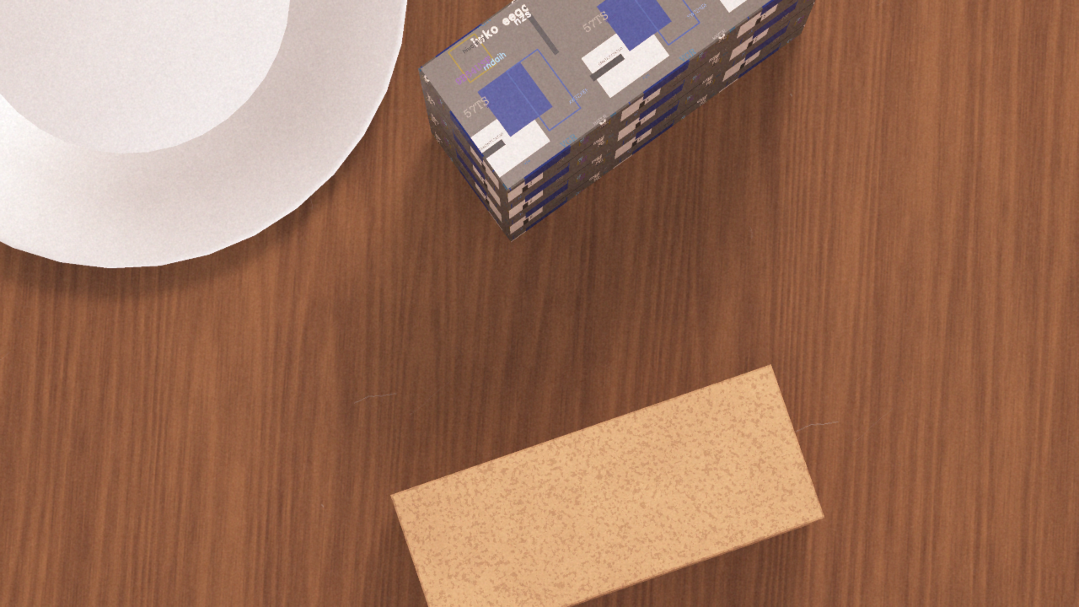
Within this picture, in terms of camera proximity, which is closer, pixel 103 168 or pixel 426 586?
pixel 426 586

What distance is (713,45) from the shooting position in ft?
5.19

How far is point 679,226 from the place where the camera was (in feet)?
5.81

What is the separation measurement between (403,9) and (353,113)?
5.4cm

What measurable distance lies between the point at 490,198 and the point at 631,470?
14.3 cm

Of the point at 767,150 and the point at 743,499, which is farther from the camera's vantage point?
the point at 767,150

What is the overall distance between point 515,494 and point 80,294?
0.25 meters

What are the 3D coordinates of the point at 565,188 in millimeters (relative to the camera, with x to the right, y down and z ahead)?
(12, -53, 1710)

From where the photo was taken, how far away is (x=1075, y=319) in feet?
5.79

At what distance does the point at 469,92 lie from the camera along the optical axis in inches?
61.99

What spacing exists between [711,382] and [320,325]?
0.614 ft

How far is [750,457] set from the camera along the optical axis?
5.455 ft

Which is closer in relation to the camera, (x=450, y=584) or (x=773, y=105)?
(x=450, y=584)

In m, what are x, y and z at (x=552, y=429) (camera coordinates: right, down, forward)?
(0.006, 0.060, 1.761)

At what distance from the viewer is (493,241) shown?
176.9 cm

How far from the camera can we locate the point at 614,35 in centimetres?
157.7

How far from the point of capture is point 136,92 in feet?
5.81

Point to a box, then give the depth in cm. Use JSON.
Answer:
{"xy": [613, 502], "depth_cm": 166.1}
